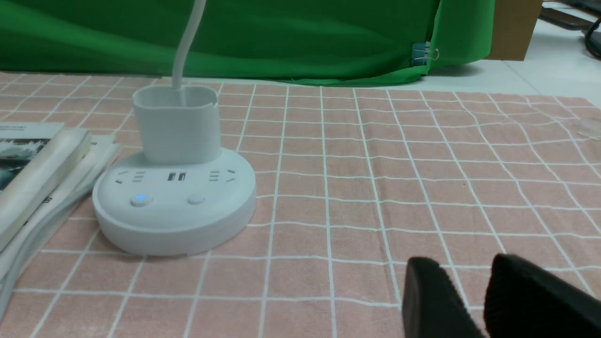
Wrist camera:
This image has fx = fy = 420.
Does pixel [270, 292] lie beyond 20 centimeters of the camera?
Yes
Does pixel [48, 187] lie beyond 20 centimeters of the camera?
Yes
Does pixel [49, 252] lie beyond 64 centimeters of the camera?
No
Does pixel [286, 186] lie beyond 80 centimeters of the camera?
No
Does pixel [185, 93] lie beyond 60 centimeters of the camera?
No
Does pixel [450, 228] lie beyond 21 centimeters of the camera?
Yes
